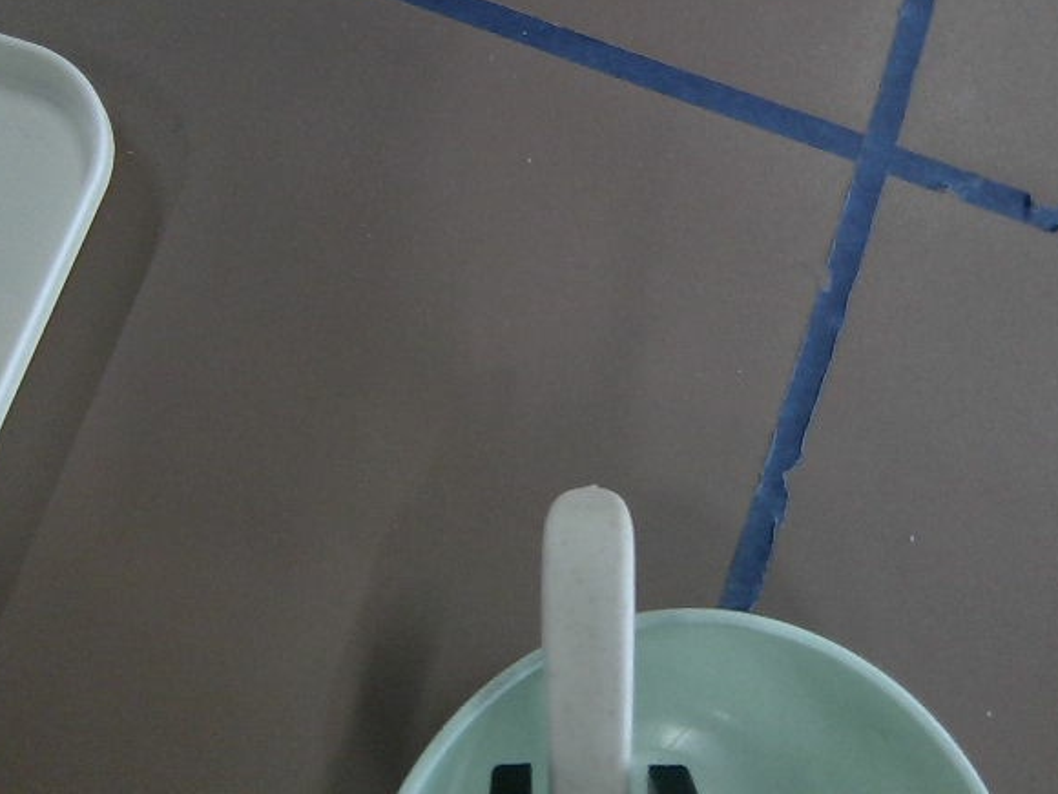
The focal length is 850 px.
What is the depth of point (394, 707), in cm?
22.3
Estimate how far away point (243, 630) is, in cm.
22.6
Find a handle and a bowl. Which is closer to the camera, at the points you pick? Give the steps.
Handle: pixel (590, 632), depth: about 15.0 cm
Bowl: pixel (823, 694), depth: about 20.0 cm
Depths: 15.0 < 20.0
Closer to the camera: handle
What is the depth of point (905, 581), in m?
0.235
